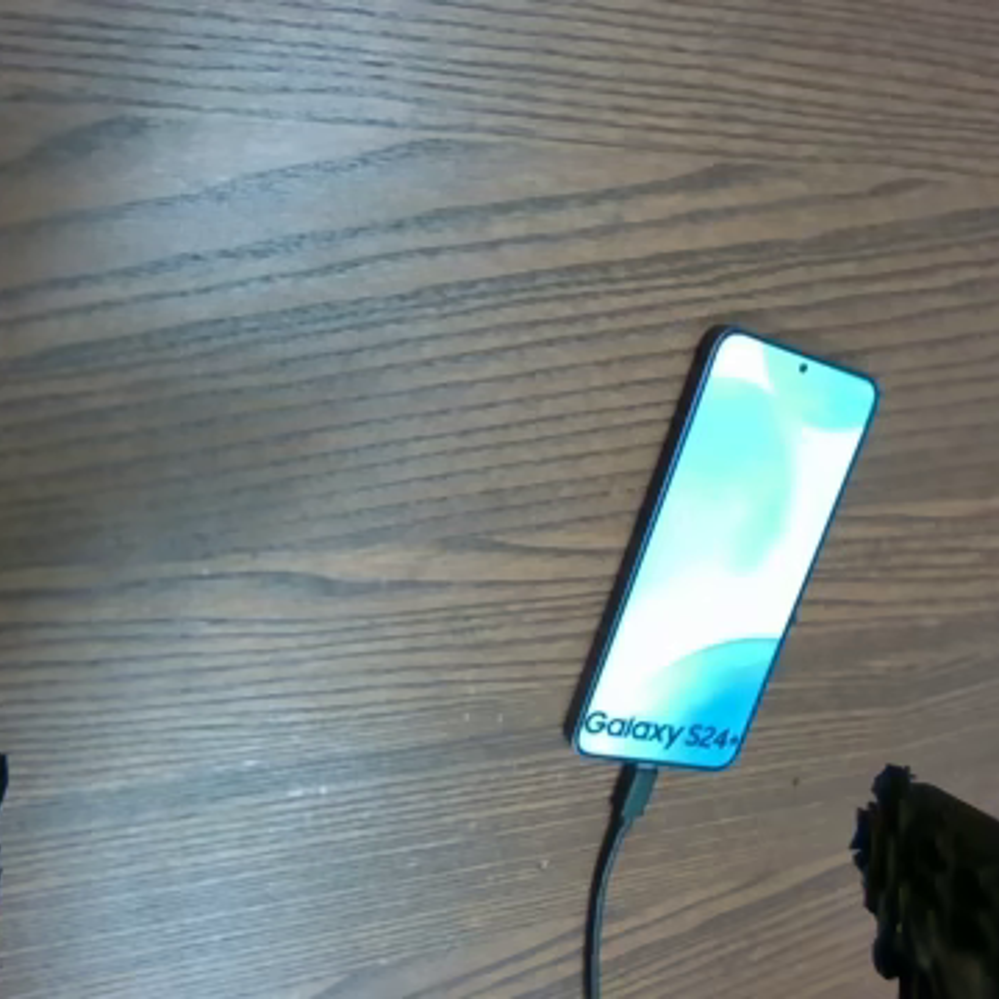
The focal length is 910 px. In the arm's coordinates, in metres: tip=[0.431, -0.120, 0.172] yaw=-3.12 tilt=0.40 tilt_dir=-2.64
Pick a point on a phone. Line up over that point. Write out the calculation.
Phone: at (775, 406)
Where the gripper would land: (225, 457)
Offset right in the image ~ 0.183 m
Offset up in the image ~ 0.007 m
Image right, in the arm's axes = (cos(yaw), sin(yaw)) = (cos(-3.12), sin(-3.12)) = (-1.000, -0.022)
Image up, in the arm's axes = (-sin(yaw), cos(yaw)) = (0.022, -1.000)
Move = offset right * image right + offset up * image up = 0.183 * (-1.000, -0.022) + 0.007 * (0.022, -1.000) = (-0.183, -0.011) m
Target = tip + move = (0.431, -0.120) + (-0.183, -0.011) = (0.248, -0.131) m
Length of the move = sqrt((-0.183)**2 + (-0.011)**2) = 0.183 m
Already lined up (within 0.02 m)? 0.183 >= 0.02, so no
